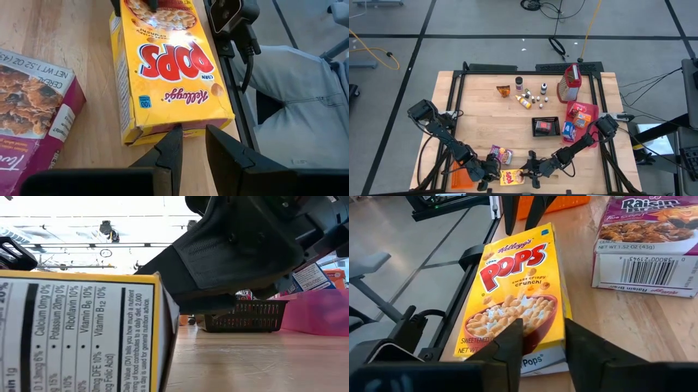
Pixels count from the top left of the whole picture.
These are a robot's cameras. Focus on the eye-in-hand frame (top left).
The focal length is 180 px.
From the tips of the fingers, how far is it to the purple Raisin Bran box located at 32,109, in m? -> It's 0.086 m.
